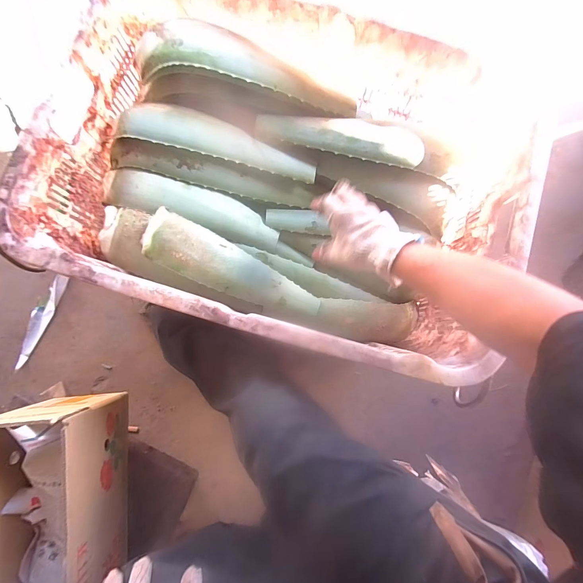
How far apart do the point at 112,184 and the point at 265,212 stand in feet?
0.87

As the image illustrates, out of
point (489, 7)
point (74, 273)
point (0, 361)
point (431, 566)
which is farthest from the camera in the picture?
point (489, 7)

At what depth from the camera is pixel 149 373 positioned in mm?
733

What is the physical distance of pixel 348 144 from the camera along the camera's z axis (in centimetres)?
53.2

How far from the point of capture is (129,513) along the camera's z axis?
23.77 inches

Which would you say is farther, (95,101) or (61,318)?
(61,318)

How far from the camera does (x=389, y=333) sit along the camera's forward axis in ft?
1.94

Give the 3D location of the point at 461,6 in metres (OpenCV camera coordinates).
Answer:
(0.652, -1.092, 1.212)

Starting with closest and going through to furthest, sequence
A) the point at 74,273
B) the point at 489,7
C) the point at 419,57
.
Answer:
the point at 74,273
the point at 419,57
the point at 489,7

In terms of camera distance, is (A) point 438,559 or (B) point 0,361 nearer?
(A) point 438,559

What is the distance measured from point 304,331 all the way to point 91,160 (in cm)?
46.0

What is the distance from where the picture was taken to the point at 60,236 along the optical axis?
494 millimetres

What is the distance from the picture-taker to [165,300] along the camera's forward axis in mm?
394

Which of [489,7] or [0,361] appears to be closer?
[0,361]

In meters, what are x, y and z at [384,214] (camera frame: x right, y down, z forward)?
(0.131, -0.108, 0.443)

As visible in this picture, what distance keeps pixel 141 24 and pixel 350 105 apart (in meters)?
0.38

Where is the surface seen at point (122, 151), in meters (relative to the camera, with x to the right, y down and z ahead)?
(-0.286, -0.236, 0.535)

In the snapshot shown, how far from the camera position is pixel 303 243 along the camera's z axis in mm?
593

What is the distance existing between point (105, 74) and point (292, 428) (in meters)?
0.60

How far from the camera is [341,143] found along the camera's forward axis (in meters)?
0.53

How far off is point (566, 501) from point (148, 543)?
69.9cm

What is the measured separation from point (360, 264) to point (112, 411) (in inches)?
19.51

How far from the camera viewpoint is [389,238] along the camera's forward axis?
15.70 inches
